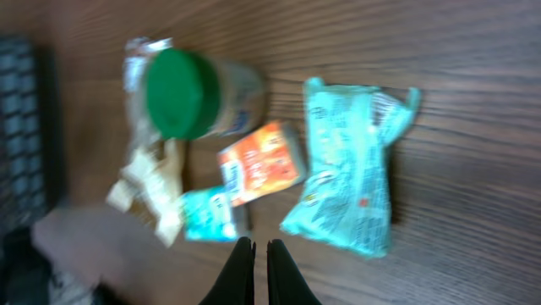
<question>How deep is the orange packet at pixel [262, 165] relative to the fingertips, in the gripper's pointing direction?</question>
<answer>5.0 inches forward.</answer>
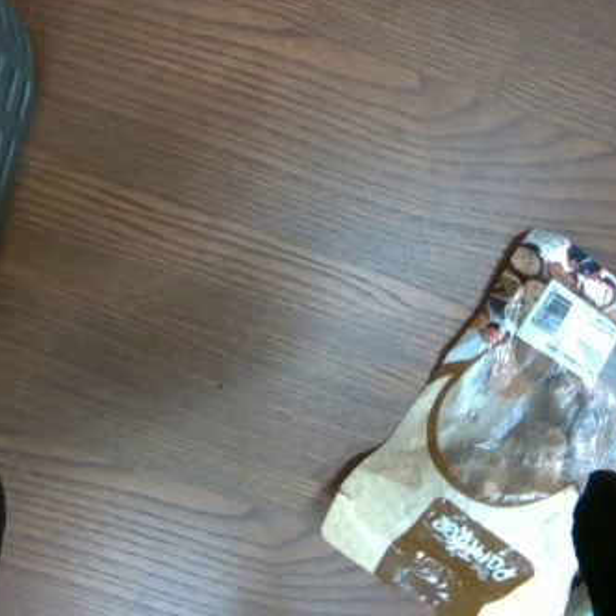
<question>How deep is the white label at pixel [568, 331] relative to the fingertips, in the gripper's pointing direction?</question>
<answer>9.0 inches forward.</answer>
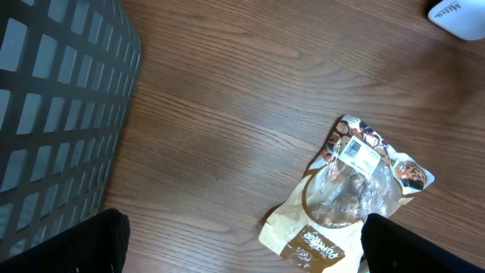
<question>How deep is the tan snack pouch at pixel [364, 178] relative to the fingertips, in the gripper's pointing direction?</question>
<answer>8.4 inches forward.</answer>
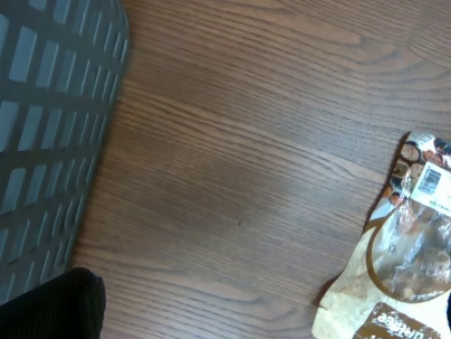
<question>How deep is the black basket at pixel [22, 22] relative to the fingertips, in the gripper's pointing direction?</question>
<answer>4.5 inches forward.</answer>
